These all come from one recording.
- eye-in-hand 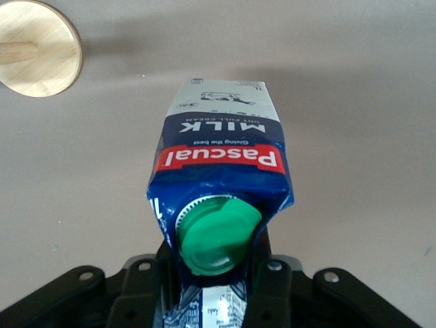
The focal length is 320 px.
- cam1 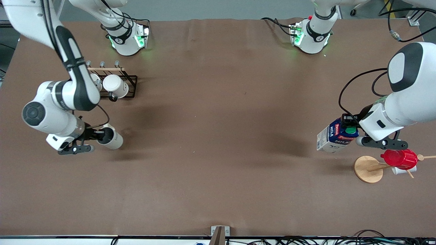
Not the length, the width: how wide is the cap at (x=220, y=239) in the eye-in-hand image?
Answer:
0.027 m or so.
